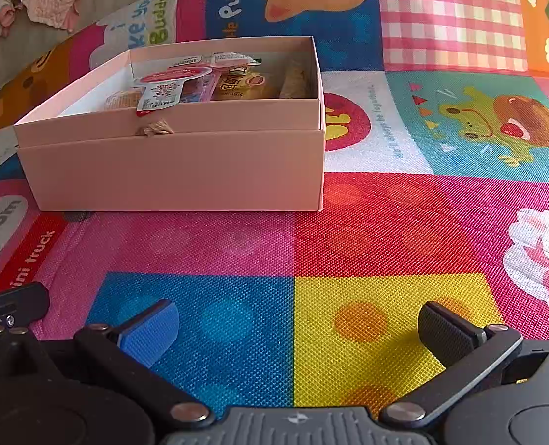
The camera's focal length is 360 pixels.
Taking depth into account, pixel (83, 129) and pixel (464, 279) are 22 centimetres apart.
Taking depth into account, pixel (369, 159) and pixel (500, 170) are 11 centimetres apart.
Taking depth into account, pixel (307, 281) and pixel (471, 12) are 39 centimetres apart.
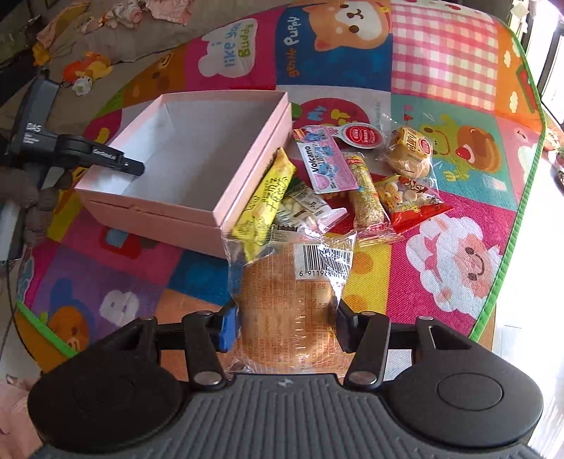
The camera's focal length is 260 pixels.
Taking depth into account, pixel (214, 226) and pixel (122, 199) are 10 centimetres apart.
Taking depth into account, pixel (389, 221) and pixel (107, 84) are 130 centimetres apart.
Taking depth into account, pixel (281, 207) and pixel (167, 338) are 18 centimetres apart.
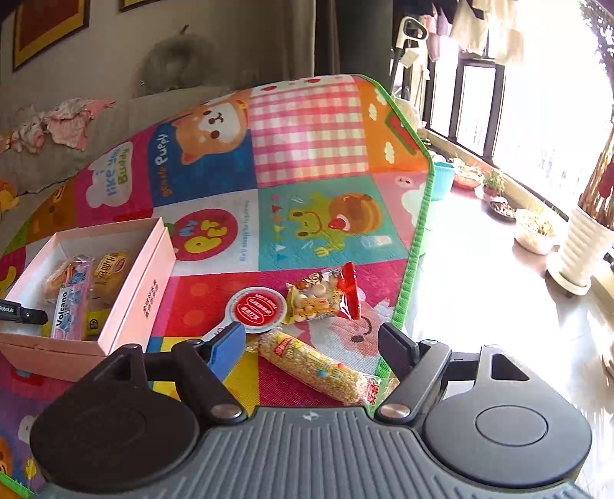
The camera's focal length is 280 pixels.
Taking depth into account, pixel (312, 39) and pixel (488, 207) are 171 centimetres apart.
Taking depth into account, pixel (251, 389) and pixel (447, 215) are 172 centimetres apart.
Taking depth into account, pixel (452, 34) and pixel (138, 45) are 171 centimetres apart.
